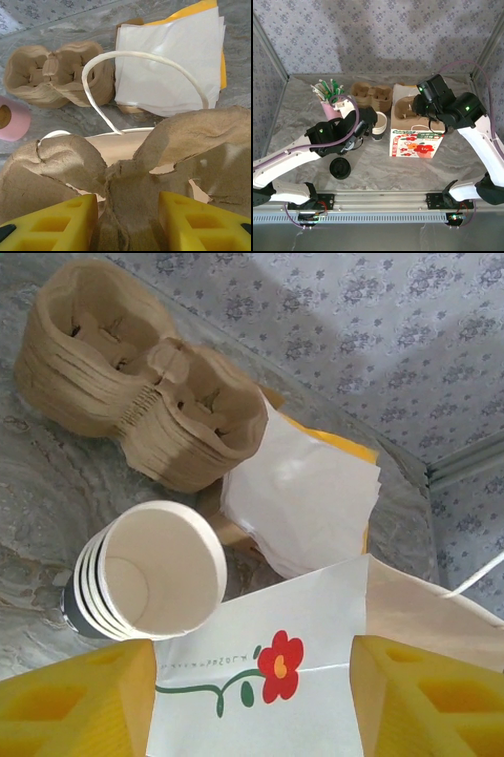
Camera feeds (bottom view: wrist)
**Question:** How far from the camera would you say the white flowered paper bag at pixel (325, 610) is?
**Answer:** about 0.227 m

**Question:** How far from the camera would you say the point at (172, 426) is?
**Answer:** about 0.344 m

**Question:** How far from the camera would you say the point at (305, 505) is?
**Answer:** about 0.516 m

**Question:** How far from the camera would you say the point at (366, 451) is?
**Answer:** about 0.590 m

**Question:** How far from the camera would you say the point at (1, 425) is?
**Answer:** about 0.385 m

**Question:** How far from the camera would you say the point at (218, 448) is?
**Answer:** about 0.355 m

